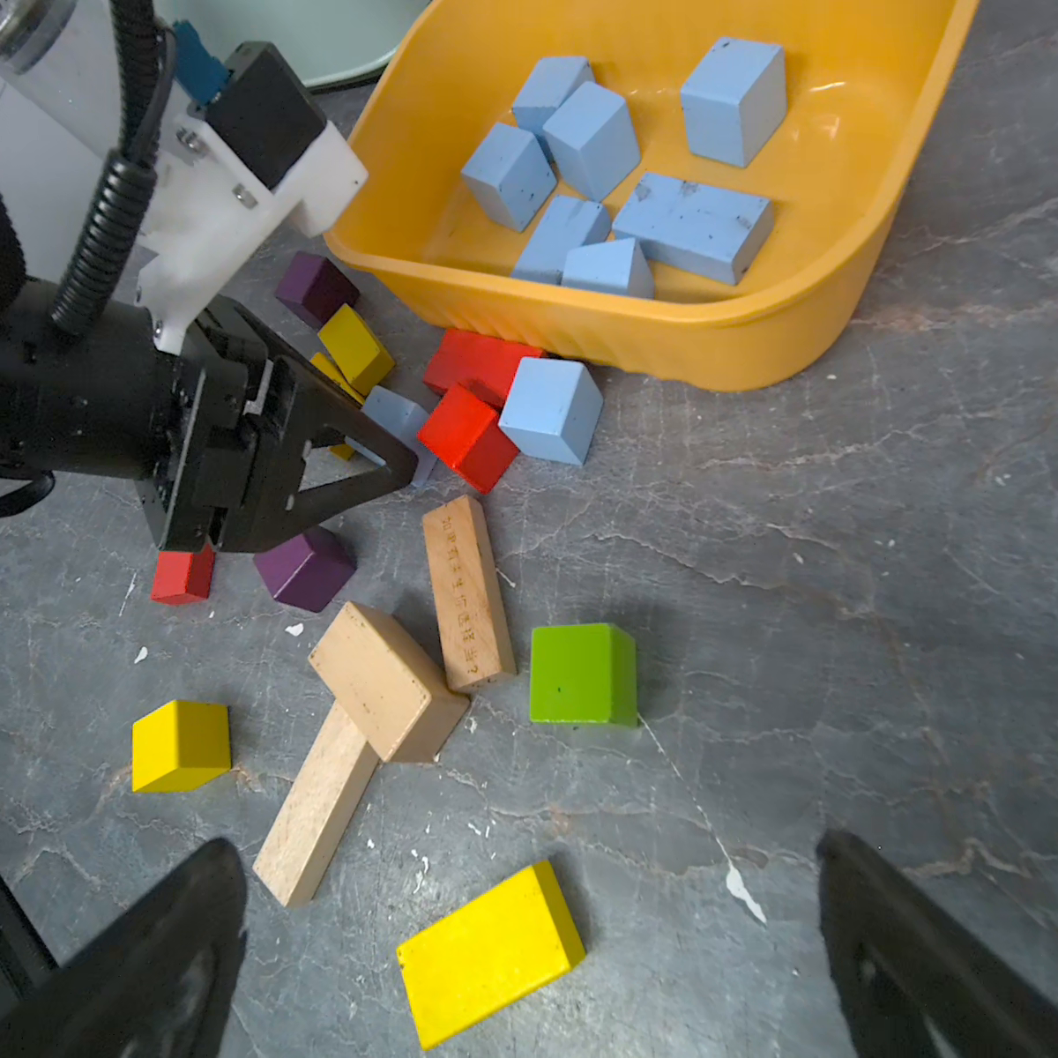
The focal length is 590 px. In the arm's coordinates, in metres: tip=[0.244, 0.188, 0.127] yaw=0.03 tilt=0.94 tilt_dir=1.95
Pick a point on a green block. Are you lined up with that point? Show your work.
Green block: at (584, 655)
Where the gripper would land if lowered vertically: (682, 828)
Gap right in the image ≈ -0.022 m
Gap up in the image ≈ 0.050 m
Image right, in the arm's axes = (cos(yaw), sin(yaw)) = (cos(0.03), sin(0.03)) = (1.000, 0.030)
Image up, in the arm's axes = (-sin(yaw), cos(yaw)) = (-0.030, 1.000)
Move = gap right · image right + gap up · image up = -0.022 · (1.000, 0.030) + 0.050 · (-0.030, 1.000) = (-0.024, 0.049) m
New position = tip + move = (0.244, 0.188) + (-0.024, 0.049) = (0.220, 0.237) m
Distance to move = √((-0.024)² + 0.049²) = 0.055 m
Lined up (within 0.02 m)? 0.055 ≥ 0.02, so no
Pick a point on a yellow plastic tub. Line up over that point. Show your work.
Yellow plastic tub: at (873, 56)
Where the gripper would land if lowered vertically: (682, 828)
Gap right in the image ≈ 0.102 m
Gap up in the image ≈ 0.256 m
Image right, in the arm's axes = (cos(yaw), sin(yaw)) = (cos(0.03), sin(0.03)) = (1.000, 0.030)
Image up, in the arm's axes = (-sin(yaw), cos(yaw)) = (-0.030, 1.000)
Move = gap right · image right + gap up · image up = 0.102 · (1.000, 0.030) + 0.256 · (-0.030, 1.000) = (0.094, 0.259) m
New position = tip + move = (0.244, 0.188) + (0.094, 0.259) = (0.338, 0.447) m
Distance to move = √(0.094² + 0.259²) = 0.276 m
Lined up before moving (within 0.02 m)? 0.276 ≥ 0.02, so no
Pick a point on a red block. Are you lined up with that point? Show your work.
Red block: at (461, 435)
Where the gripper would land if lowered vertically: (682, 828)
Gap right in the image ≈ -0.073 m
Gap up in the image ≈ 0.139 m
Image right, in the arm's axes = (cos(yaw), sin(yaw)) = (cos(0.03), sin(0.03)) = (1.000, 0.030)
Image up, in the arm's axes = (-sin(yaw), cos(yaw)) = (-0.030, 1.000)
Move = gap right · image right + gap up · image up = -0.073 · (1.000, 0.030) + 0.139 · (-0.030, 1.000) = (-0.077, 0.137) m
New position = tip + move = (0.244, 0.188) + (-0.077, 0.137) = (0.167, 0.325) m
Distance to move = √((-0.077)² + 0.137²) = 0.157 m
Lined up (within 0.02 m)? 0.157 ≥ 0.02, so no
